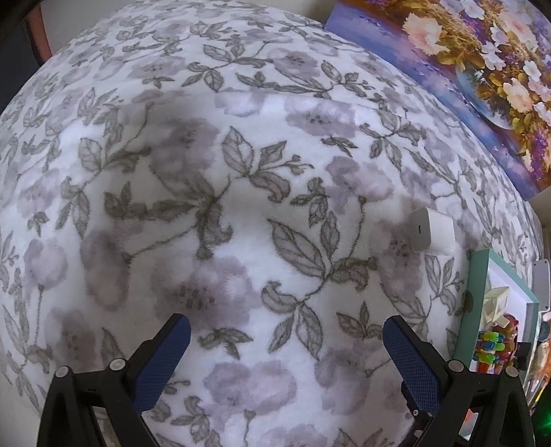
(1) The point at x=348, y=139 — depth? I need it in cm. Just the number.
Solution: 21.3
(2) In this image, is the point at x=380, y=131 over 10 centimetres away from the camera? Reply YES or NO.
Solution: YES.
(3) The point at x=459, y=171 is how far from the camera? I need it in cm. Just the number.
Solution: 24.2
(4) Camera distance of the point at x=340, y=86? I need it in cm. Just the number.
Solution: 24.0
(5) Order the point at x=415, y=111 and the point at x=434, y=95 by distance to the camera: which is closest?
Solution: point at x=415, y=111
